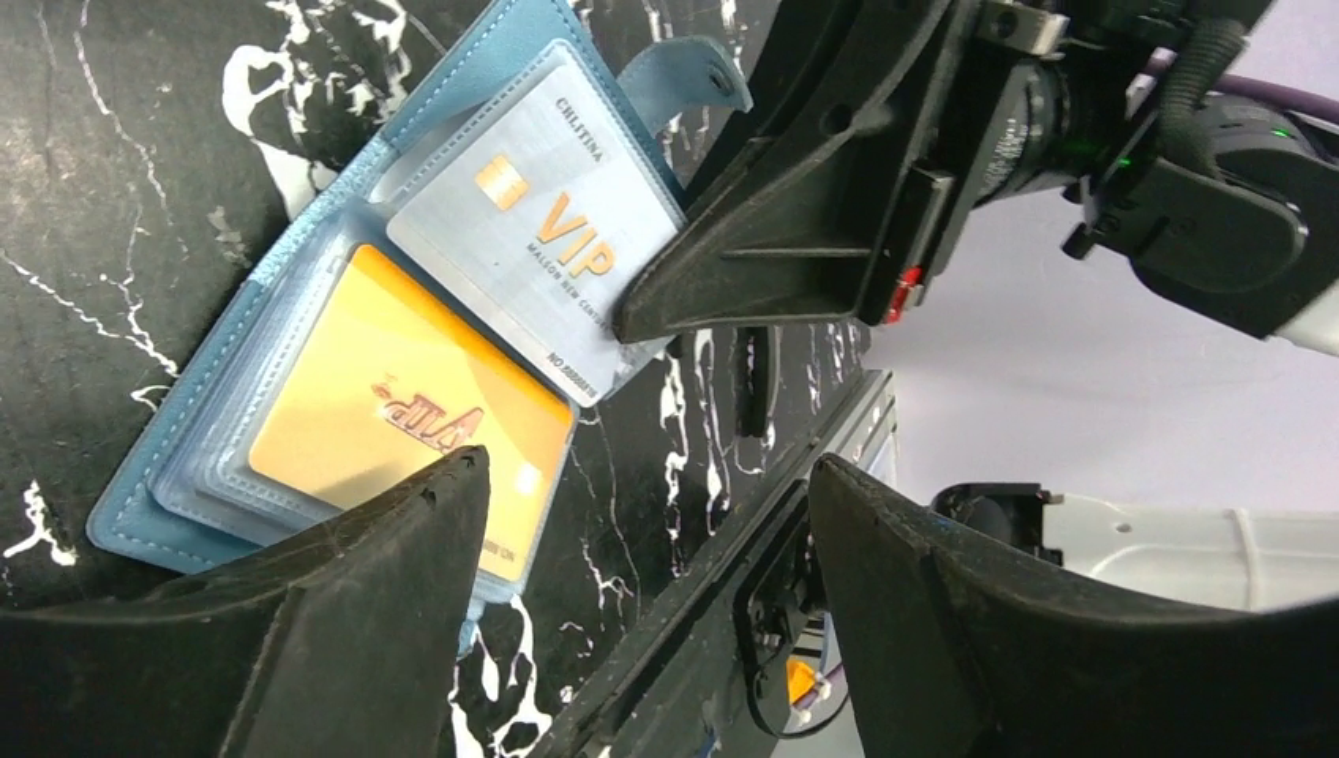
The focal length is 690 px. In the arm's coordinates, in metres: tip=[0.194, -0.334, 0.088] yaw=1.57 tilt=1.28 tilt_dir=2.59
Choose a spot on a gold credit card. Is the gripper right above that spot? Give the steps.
Gold credit card: at (401, 390)
Spot straight below the gripper: (411, 460)
Error right in the picture ≈ -0.022 m
Error up in the picture ≈ 0.017 m
Picture right, in the arm's axes = (cos(yaw), sin(yaw)) = (cos(1.57), sin(1.57)) = (0.001, 1.000)
Picture up, in the arm's axes = (-sin(yaw), cos(yaw)) = (-1.000, 0.001)
Move = error right × picture right + error up × picture up = -0.022 × (0.001, 1.000) + 0.017 × (-1.000, 0.001) = (-0.017, -0.022) m
Target = tip + move = (0.194, -0.334) + (-0.017, -0.022) = (0.177, -0.356) m
Distance to move = √((-0.017)² + (-0.022)²) = 0.028 m
Lined up (within 0.02 m)? 0.028 ≥ 0.02, so no
